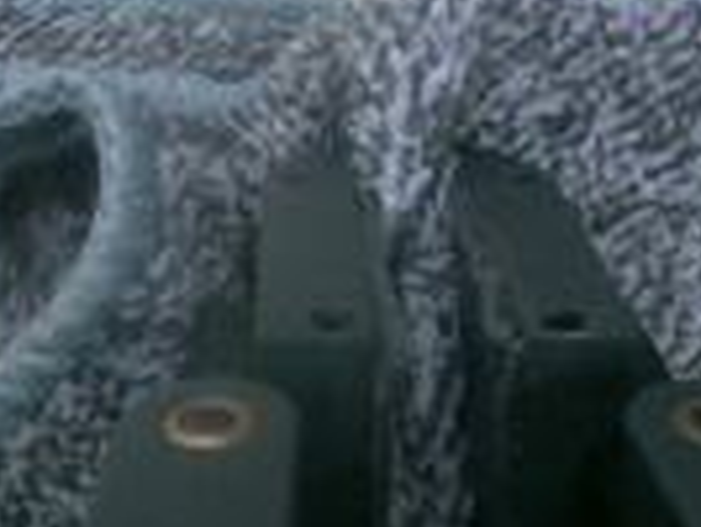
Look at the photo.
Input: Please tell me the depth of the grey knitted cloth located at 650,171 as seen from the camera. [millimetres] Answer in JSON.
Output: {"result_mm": 95}
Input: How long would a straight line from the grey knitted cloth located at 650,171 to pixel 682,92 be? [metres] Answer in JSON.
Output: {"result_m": 0.007}
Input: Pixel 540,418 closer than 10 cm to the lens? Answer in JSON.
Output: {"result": true}
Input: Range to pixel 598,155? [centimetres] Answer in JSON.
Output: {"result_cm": 9.5}
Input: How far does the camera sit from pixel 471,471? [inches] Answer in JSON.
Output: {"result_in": 3.2}
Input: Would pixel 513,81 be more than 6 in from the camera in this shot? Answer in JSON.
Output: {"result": false}
